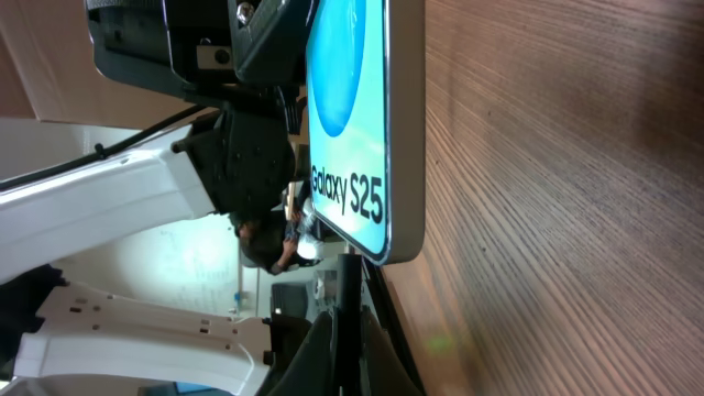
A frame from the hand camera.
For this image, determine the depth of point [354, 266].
That's 9 cm.

